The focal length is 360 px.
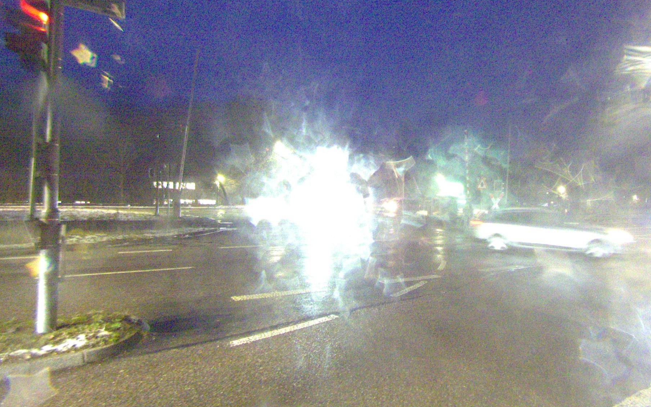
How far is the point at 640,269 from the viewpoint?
8.54 meters

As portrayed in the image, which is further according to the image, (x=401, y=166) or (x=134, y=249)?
(x=401, y=166)

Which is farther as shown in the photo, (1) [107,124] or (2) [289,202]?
(2) [289,202]

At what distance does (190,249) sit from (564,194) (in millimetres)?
31569

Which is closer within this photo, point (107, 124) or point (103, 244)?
point (103, 244)

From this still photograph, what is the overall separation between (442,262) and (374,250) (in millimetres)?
2418

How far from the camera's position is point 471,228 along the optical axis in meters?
12.7

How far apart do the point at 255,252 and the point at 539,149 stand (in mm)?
52864

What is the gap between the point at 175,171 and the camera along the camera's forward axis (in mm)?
25279

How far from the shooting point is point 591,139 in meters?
35.5

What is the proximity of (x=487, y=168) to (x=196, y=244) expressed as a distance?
1659cm

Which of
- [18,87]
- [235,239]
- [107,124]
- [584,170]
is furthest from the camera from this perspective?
[107,124]

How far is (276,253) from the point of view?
10229mm

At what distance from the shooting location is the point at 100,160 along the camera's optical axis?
143ft

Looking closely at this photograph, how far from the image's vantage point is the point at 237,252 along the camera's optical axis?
10370mm

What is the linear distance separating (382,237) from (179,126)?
17.5 metres

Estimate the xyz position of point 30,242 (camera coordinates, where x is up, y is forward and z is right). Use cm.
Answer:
(-38, 357, -296)

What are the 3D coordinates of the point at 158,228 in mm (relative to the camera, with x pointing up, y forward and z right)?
(-1071, 15730, -7387)

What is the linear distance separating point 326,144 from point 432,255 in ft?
160

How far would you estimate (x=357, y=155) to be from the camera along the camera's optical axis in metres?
61.4

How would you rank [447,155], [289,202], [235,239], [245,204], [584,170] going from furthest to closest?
[289,202]
[245,204]
[584,170]
[447,155]
[235,239]

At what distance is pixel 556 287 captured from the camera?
1110cm

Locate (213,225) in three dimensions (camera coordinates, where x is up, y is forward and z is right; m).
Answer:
(-1.06, 17.68, -5.54)
